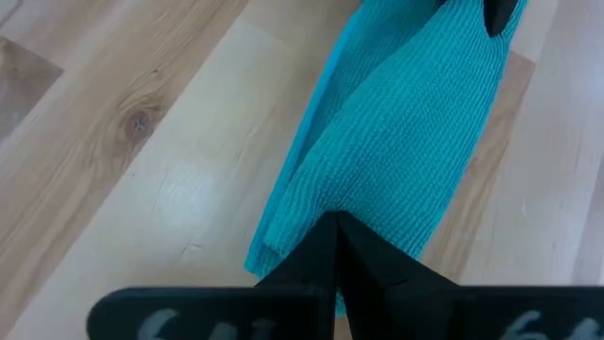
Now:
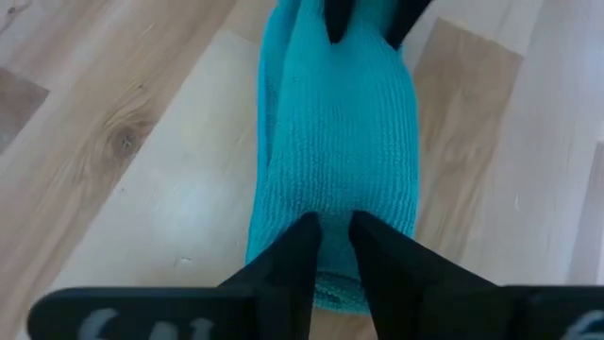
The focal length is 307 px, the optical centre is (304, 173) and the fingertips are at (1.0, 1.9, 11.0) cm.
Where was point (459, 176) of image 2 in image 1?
[469, 175]
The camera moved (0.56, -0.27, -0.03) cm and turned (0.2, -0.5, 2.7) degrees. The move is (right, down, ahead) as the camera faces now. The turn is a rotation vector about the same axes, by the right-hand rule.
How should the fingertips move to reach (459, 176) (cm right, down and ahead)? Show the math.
Same point in image 1: (469, 175)
Lens distortion: small, but there's too little parallax to triangulate reliably
Depth by eye ~ 12.6 cm
Right of the camera = (x - centre x) * depth / focal length = (459 - 304) * 12.6 / 307 = 6.4 cm
Down from the camera = (y - centre y) * depth / focal length = (176 - 173) * 12.6 / 307 = 0.1 cm
Offset = (right, down, depth) - fingertips = (6.4, 0.1, 12.6) - (1.0, 1.9, 11.0) = (5.4, -1.8, 1.6) cm
Between the fingers? no
